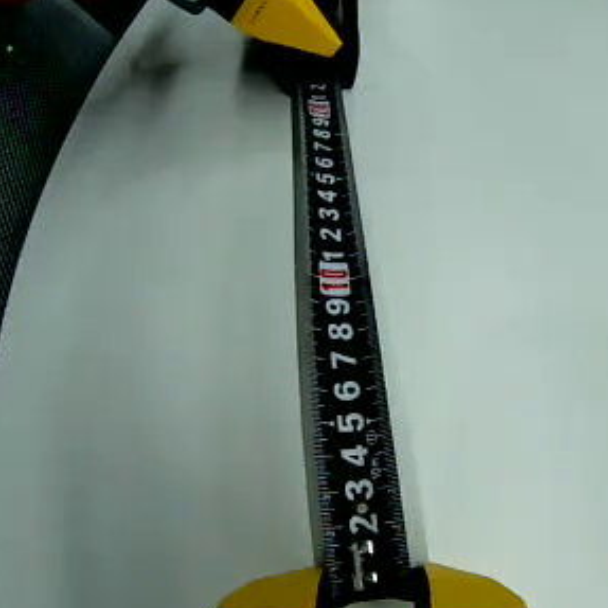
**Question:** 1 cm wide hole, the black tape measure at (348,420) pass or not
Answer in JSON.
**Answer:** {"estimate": false}

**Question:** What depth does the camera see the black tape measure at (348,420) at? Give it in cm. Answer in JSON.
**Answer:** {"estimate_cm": 12.4}

